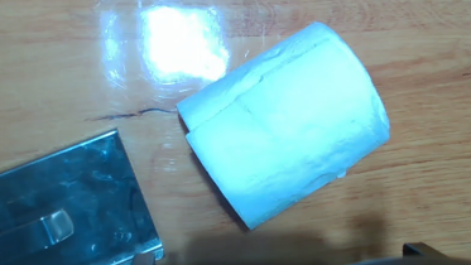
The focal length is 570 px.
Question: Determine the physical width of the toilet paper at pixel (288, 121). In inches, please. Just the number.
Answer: 4.2

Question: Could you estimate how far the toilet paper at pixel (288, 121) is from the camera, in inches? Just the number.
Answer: 13.1

